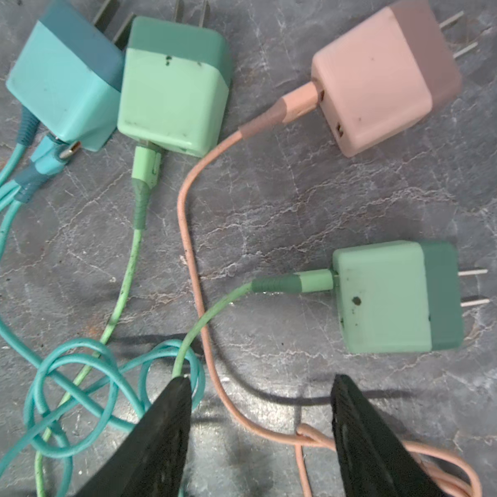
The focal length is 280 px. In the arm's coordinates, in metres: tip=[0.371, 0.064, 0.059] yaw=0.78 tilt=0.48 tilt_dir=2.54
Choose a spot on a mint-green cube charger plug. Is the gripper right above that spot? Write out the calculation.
Mint-green cube charger plug: at (397, 282)
Going straight down, the gripper lands at: (274, 345)
Error right in the image ≈ 0.052 m
Error up in the image ≈ 0.036 m
Image right, in the arm's axes = (cos(yaw), sin(yaw)) = (cos(0.78), sin(0.78)) = (0.711, 0.703)
Image up, in the arm's axes = (-sin(yaw), cos(yaw)) = (-0.703, 0.711)
Move = error right · image right + error up · image up = 0.052 · (0.711, 0.703) + 0.036 · (-0.703, 0.711) = (0.012, 0.062) m
New position = tip + move = (0.371, 0.064) + (0.012, 0.062) = (0.383, 0.126) m
Length of the move = √(0.012² + 0.062²) = 0.063 m
Lined up (within 0.02 m)? 0.063 ≥ 0.02, so no
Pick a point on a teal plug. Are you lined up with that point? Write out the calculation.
Teal plug: at (66, 75)
Going straight down, the gripper lands at: (274, 345)
Error right in the image ≈ -0.090 m
Error up in the image ≈ 0.119 m
Image right, in the arm's axes = (cos(yaw), sin(yaw)) = (cos(0.78), sin(0.78)) = (0.711, 0.703)
Image up, in the arm's axes = (-sin(yaw), cos(yaw)) = (-0.703, 0.711)
Move = error right · image right + error up · image up = -0.090 · (0.711, 0.703) + 0.119 · (-0.703, 0.711) = (-0.148, 0.021) m
New position = tip + move = (0.371, 0.064) + (-0.148, 0.021) = (0.223, 0.085) m
Length of the move = √((-0.148)² + 0.021²) = 0.149 m
Lined up (within 0.02 m)? 0.149 ≥ 0.02, so no
